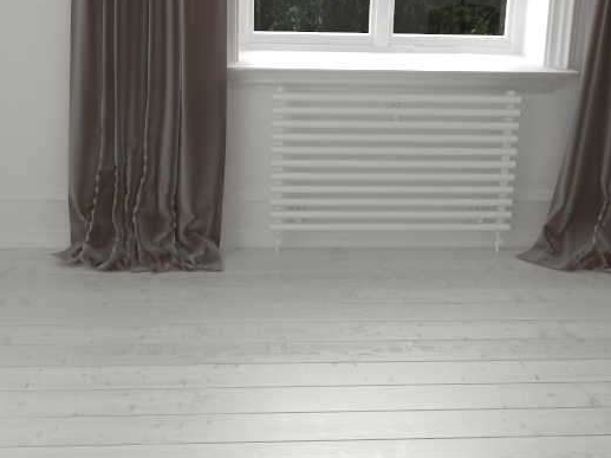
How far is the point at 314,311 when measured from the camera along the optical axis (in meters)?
3.32

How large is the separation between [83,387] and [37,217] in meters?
1.17

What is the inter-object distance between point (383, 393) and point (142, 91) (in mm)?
1415

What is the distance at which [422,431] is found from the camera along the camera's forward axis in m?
2.61

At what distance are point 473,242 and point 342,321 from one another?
90 centimetres

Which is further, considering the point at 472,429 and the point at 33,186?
the point at 33,186

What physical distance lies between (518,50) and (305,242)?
3.72 ft

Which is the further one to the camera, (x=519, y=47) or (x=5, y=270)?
(x=519, y=47)

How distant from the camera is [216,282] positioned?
11.6 ft

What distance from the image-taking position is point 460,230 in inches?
151

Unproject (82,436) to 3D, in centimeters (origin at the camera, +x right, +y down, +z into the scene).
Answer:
(-54, 50, 255)

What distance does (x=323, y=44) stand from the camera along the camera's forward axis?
4.02m

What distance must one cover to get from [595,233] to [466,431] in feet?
4.55

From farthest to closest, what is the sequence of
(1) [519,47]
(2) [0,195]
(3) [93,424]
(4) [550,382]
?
(1) [519,47] → (2) [0,195] → (4) [550,382] → (3) [93,424]

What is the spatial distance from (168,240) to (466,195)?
1.12 metres

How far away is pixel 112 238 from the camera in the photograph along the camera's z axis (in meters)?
3.69

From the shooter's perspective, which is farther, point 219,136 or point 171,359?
point 219,136

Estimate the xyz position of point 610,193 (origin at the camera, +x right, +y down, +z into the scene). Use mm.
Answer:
(1102, -128, 3772)

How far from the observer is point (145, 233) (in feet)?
12.1

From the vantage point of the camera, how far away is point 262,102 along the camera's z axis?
12.3 feet

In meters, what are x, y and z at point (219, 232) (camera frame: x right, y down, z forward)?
(-0.31, 0.01, 3.73)

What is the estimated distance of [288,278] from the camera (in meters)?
3.59

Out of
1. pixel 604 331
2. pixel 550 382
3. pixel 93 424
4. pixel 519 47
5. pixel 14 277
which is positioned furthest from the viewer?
pixel 519 47
